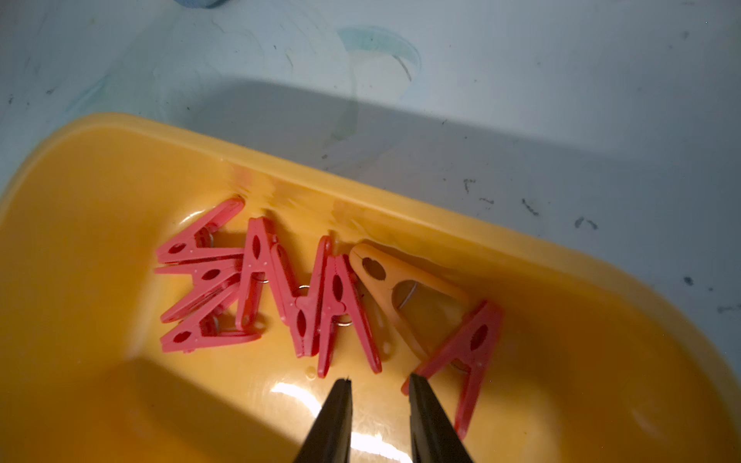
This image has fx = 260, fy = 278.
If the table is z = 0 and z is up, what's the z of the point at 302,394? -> 0.0 centimeters
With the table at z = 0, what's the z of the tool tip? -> 4.2 centimeters
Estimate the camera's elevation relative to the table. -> 14.1 centimeters
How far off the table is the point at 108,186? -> 5.0 centimeters
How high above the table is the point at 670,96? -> 0.0 centimeters
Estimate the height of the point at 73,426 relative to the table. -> 3.0 centimeters
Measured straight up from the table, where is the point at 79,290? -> 4.0 centimeters
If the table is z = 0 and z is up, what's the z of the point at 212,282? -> 1.7 centimeters
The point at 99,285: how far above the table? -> 3.3 centimeters
